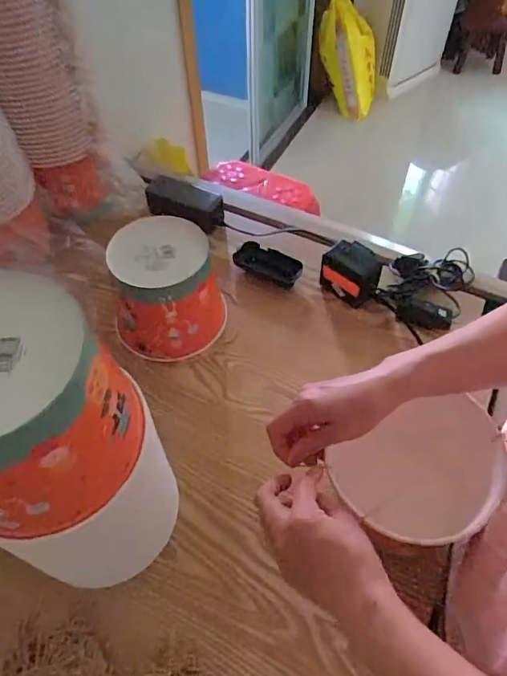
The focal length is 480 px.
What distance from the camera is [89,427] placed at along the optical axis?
307 millimetres

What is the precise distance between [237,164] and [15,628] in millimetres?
1050

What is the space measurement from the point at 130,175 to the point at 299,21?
80.20 inches

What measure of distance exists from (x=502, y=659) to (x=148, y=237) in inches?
21.73

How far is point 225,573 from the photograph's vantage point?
1.661ft

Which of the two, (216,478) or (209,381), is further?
(209,381)

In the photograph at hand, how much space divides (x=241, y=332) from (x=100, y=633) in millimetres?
392

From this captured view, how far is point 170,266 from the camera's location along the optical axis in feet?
1.96

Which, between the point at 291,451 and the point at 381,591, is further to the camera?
the point at 291,451

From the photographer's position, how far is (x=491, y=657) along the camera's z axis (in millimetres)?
343

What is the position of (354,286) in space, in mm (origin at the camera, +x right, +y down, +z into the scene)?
(145, -74, 686)

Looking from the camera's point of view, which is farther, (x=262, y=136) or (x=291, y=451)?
(x=262, y=136)

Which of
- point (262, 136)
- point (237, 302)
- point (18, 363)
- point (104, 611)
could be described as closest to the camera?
point (18, 363)

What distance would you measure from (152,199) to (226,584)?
2.002 ft

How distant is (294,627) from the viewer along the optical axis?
478 mm

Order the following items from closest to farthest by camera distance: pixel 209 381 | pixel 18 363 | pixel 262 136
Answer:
pixel 18 363, pixel 209 381, pixel 262 136

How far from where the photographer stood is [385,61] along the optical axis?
250.3 centimetres

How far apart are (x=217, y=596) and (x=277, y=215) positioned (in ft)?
2.00

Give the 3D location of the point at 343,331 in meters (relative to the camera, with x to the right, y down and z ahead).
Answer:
(0.132, -0.010, 0.699)

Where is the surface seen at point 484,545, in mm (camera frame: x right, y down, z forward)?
(197, 176, 406)

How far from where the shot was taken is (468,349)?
16.33 inches

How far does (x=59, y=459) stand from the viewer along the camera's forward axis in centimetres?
29.3

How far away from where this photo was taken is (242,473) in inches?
22.59
